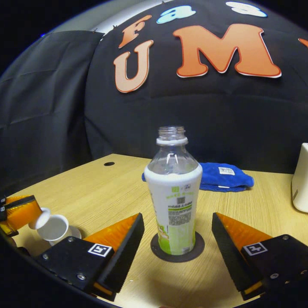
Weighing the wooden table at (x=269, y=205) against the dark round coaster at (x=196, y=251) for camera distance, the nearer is the dark round coaster.
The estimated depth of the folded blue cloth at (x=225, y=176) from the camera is 0.37 meters.
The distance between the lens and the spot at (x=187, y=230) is 0.15 meters.
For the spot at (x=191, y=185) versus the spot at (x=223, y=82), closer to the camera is the spot at (x=191, y=185).
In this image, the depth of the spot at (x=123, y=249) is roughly 0.08 meters.
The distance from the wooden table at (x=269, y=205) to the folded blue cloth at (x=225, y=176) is 0.17 meters.
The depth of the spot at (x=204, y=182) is 0.38 meters.
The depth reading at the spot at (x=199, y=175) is 0.13 meters.
